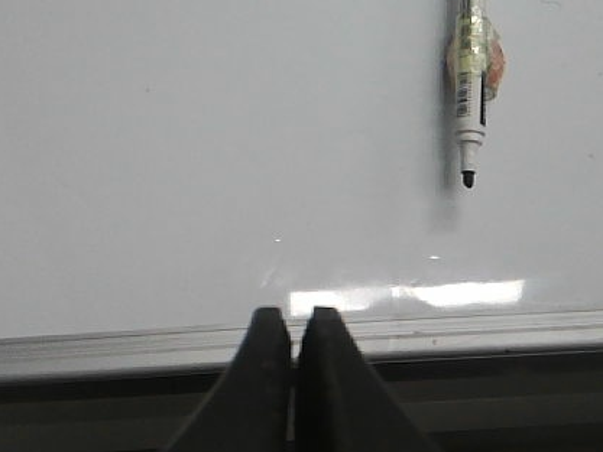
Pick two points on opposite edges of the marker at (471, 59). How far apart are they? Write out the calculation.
Real size ≈ 1.9 cm
Opposite edges: (450, 60), (489, 59)
Size in pixels = √((489 - 450)² + (60 - 59)²) = 39 px
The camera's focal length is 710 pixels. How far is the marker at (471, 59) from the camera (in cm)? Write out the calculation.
Depth = focal length × real size / size in pixels = 710 × 1.9 / 39 = 34.6 cm
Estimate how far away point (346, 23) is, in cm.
37.6
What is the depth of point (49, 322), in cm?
32.4
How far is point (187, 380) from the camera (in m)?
0.33
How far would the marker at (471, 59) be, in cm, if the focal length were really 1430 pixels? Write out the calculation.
Depth = focal length × real size / size in pixels = 1430 × 1.9 / 39 = 69.7 cm
